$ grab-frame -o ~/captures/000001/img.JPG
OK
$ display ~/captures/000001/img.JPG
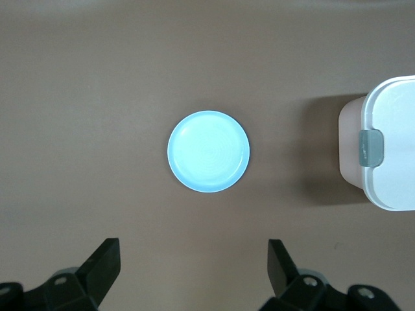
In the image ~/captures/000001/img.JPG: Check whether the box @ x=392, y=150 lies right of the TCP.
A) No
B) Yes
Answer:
B
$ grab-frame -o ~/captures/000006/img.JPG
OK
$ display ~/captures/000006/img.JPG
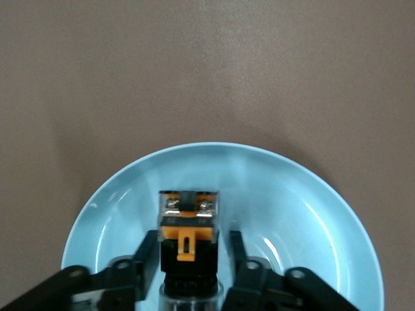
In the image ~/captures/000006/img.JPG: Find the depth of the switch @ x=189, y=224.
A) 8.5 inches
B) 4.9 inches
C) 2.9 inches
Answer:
B
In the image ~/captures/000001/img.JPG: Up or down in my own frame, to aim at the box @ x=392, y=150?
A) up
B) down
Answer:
A
